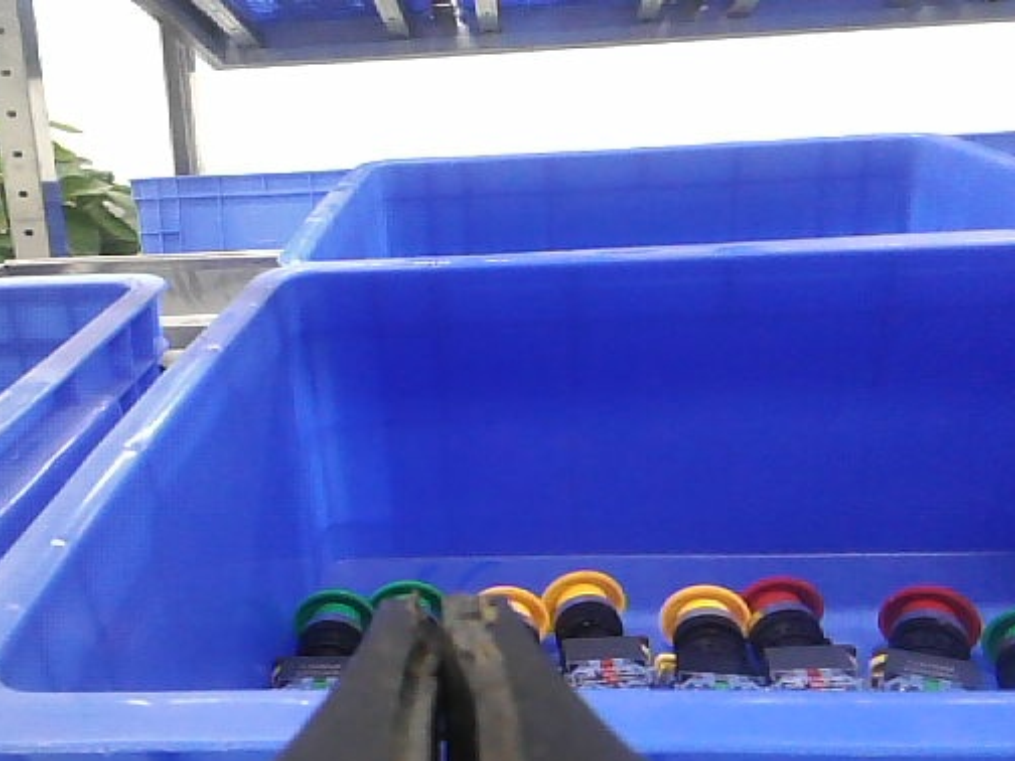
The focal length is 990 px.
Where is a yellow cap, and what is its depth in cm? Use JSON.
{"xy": [703, 594], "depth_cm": 42.9}
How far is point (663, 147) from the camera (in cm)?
73.0
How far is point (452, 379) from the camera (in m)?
0.484
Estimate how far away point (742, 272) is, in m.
0.448
